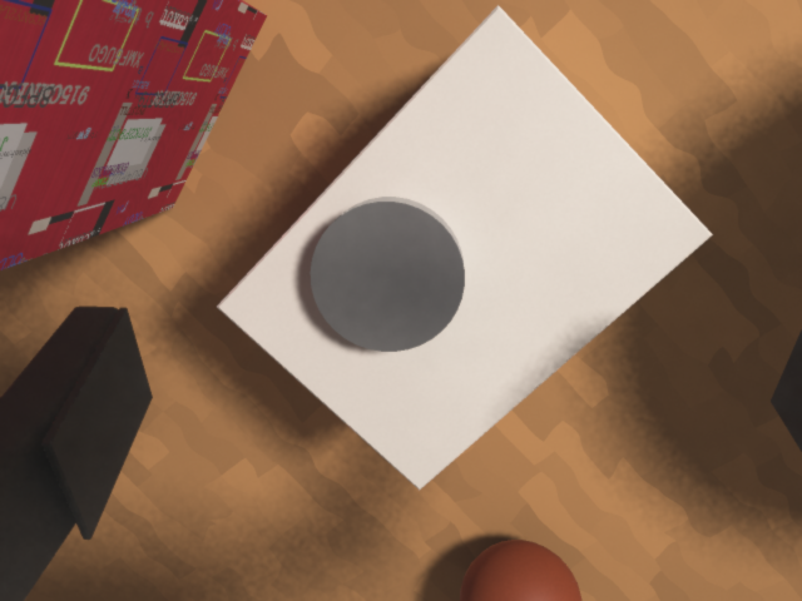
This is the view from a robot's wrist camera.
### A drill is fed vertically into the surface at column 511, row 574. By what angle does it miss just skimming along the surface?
24°

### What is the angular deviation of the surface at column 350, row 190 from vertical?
90°

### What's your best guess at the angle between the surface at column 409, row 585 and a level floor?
0°

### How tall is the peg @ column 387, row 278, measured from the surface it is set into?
0.008 m

